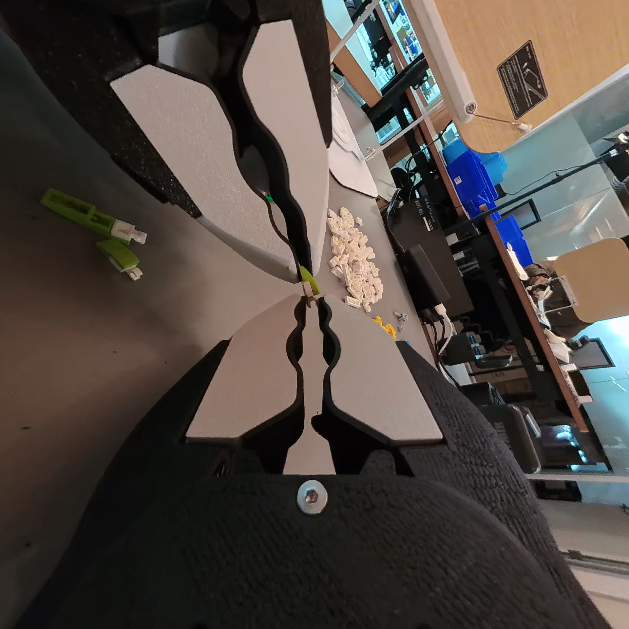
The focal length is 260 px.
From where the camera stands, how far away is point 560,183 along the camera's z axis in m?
2.82

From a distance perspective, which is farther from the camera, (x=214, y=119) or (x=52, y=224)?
(x=52, y=224)

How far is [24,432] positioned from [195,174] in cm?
10.5

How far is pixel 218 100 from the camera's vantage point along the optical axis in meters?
0.09

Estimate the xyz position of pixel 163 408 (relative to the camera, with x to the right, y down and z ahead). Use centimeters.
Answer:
(-4.1, 2.5, 7.1)

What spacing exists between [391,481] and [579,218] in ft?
13.33

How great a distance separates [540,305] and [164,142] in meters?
1.84

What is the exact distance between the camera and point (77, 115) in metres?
0.07

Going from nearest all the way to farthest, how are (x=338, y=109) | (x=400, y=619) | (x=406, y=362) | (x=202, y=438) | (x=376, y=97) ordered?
1. (x=400, y=619)
2. (x=202, y=438)
3. (x=406, y=362)
4. (x=338, y=109)
5. (x=376, y=97)

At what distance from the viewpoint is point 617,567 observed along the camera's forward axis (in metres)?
2.75

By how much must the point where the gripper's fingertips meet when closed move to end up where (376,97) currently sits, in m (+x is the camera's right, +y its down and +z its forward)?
(0.143, -0.494, 0.466)

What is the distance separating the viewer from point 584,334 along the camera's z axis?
2.82 m

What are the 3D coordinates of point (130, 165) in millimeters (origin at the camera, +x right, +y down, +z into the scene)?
(-58, -47, 83)

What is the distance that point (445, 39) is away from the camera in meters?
0.30

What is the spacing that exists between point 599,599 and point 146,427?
511.6 cm

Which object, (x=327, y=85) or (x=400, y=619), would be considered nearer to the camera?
(x=400, y=619)

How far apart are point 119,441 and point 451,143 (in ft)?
7.51

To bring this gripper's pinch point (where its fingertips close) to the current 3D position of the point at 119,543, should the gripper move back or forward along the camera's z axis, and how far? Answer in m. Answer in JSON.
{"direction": "back", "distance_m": 0.100}

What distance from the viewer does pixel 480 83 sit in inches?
13.25

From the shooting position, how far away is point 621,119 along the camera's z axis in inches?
103.02

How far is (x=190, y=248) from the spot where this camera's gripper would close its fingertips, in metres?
0.08

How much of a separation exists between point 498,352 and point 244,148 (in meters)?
2.73

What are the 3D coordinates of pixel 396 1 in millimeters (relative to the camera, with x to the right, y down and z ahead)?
(710, -2696, 2273)

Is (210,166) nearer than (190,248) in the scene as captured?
Yes

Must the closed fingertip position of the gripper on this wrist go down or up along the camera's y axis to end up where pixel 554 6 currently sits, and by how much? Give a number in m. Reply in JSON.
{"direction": "up", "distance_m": 0.340}

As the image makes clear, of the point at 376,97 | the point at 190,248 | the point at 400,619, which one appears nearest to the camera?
the point at 400,619

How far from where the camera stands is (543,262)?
6.002 feet
